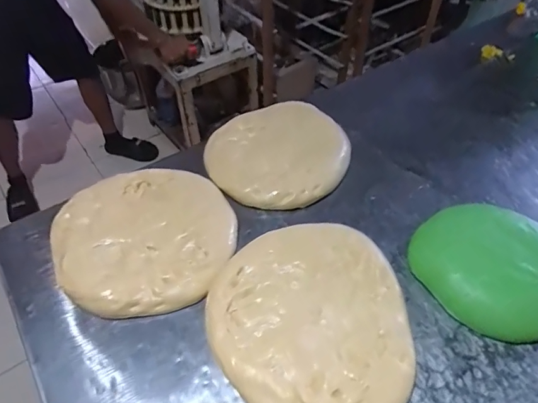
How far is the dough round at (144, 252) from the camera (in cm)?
64.0
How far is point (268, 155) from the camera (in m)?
0.73
